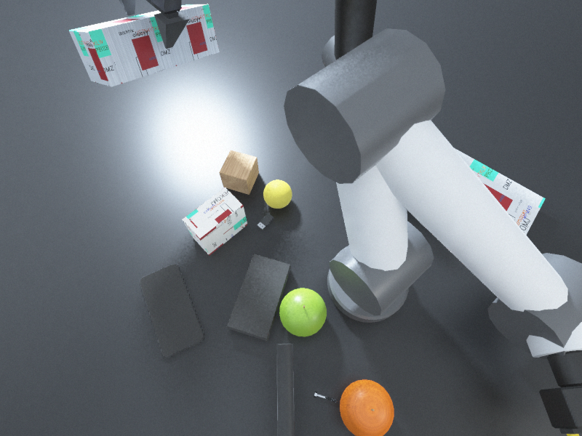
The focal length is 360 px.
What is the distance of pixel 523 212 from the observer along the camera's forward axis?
692mm

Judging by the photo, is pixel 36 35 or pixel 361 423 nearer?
pixel 361 423

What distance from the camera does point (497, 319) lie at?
564 millimetres

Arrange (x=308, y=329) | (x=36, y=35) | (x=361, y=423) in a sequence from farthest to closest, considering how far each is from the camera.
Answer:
1. (x=36, y=35)
2. (x=308, y=329)
3. (x=361, y=423)

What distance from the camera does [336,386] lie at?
1.925 feet

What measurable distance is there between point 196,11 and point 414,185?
1.433 feet

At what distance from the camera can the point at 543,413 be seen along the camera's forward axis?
57.4cm

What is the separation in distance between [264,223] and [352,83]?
43.0cm

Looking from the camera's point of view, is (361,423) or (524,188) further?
(524,188)

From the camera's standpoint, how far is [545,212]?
73.2cm

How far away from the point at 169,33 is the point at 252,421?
58.8 centimetres

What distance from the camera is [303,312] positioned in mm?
567

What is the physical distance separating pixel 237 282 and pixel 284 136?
0.347 meters

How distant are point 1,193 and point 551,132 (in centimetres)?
120.1

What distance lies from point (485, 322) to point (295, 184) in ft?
1.431

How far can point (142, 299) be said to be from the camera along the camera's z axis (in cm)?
64.5

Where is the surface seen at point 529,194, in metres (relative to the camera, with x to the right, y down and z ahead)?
(0.472, -0.047, 0.710)

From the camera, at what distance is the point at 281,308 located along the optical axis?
588 millimetres

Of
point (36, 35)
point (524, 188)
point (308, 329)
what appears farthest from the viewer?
point (36, 35)

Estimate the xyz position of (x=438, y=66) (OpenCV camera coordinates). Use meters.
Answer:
(0.136, -0.140, 0.331)

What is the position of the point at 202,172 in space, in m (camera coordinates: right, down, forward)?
(-0.188, -0.097, 0.763)

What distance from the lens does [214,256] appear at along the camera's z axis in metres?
0.682

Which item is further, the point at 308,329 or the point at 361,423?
the point at 308,329
